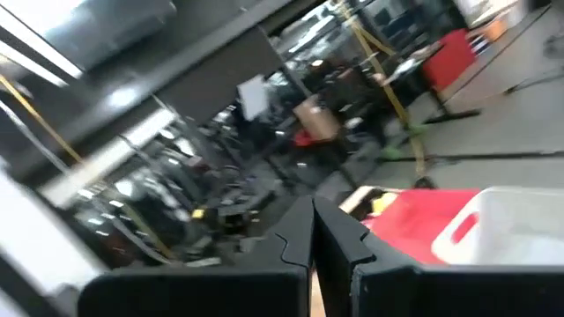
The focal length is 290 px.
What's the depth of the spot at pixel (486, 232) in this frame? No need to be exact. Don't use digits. Forty-two centimetres
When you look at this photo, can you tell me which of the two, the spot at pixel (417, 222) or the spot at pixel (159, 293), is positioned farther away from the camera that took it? The spot at pixel (417, 222)
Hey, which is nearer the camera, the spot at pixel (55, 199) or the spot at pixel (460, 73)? The spot at pixel (55, 199)
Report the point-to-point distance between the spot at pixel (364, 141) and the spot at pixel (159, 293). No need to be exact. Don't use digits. Four hundred centimetres
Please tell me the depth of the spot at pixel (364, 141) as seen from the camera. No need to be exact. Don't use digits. Three hundred eighty-eight centimetres
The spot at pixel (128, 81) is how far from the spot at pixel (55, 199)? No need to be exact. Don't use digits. One hundred fifty-four centimetres
